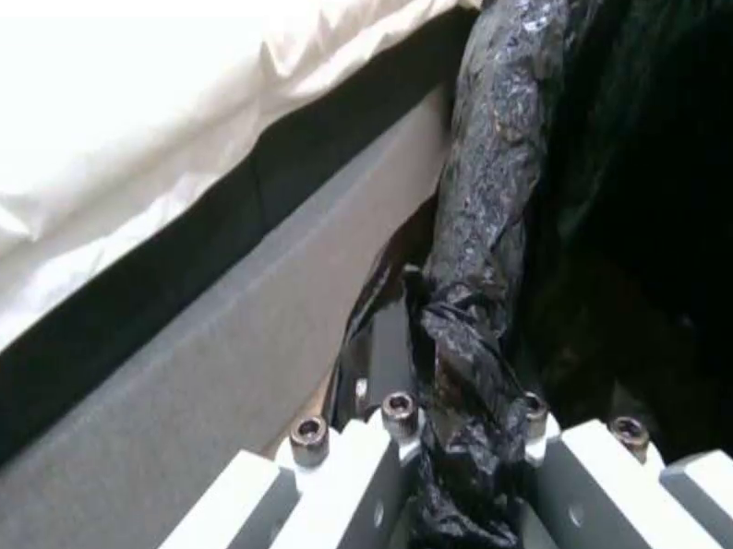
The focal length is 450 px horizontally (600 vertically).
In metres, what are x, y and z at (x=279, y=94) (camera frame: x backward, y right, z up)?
(-0.473, -0.087, 0.137)

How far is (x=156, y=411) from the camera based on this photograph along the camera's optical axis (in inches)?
17.36

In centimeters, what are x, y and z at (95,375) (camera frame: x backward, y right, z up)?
(-39.6, -22.8, -6.4)

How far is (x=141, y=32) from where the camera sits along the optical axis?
1.069 ft

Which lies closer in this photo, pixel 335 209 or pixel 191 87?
pixel 191 87

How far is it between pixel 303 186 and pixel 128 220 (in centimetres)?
26.8

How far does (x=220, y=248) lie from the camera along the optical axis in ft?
1.619

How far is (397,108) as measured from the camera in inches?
31.16

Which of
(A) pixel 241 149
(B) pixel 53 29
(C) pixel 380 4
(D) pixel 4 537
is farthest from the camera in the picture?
(C) pixel 380 4

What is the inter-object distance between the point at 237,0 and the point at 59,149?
171 mm

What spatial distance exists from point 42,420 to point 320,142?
38.1cm

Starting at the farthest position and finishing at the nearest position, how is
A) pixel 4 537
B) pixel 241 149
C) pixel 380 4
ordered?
1. pixel 380 4
2. pixel 241 149
3. pixel 4 537

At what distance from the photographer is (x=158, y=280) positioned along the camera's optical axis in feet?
1.418

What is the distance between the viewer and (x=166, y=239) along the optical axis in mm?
431

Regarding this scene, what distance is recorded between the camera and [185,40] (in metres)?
0.354

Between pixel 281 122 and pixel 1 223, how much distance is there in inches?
12.09

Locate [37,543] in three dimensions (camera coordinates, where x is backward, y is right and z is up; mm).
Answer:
(-378, -264, -163)

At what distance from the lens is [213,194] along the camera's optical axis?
0.472 m

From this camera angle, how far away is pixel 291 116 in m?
0.552

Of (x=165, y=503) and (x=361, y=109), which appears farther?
(x=361, y=109)

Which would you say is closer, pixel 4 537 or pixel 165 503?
pixel 4 537

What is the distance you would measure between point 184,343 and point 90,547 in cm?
15.4

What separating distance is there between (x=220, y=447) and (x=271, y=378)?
0.275 ft
